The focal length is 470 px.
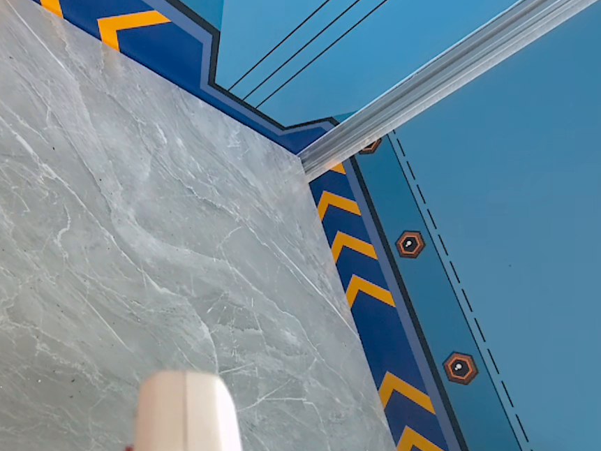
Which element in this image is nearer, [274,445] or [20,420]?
[20,420]

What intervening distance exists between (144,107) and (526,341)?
0.60 m

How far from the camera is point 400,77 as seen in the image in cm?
87.2

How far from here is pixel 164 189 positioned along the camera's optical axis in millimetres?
513

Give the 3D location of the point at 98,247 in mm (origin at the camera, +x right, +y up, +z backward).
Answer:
(-181, -17, -392)

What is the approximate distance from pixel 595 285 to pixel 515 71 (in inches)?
12.35

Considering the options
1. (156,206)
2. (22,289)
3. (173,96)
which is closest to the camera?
(22,289)

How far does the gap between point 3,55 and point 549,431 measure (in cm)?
78.5

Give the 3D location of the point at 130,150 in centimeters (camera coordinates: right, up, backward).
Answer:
(-18.6, 7.8, -49.3)

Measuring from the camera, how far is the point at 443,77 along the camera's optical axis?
2.818 feet

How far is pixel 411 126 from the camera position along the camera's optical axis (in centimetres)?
90.0

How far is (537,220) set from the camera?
0.78 meters

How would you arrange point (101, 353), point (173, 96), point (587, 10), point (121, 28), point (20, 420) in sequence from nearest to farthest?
point (20, 420), point (101, 353), point (121, 28), point (173, 96), point (587, 10)

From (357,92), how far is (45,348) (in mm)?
684

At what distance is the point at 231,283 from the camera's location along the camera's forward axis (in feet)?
1.79

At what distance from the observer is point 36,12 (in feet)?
1.50

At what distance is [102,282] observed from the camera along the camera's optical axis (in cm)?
37.9

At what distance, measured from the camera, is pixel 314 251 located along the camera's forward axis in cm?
79.0

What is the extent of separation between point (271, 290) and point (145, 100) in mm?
274

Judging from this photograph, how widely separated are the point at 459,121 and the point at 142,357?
65.9 cm

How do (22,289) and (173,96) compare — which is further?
(173,96)

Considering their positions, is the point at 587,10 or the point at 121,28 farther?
the point at 587,10

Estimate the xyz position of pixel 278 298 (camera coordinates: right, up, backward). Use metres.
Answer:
(-0.034, -0.090, -0.623)
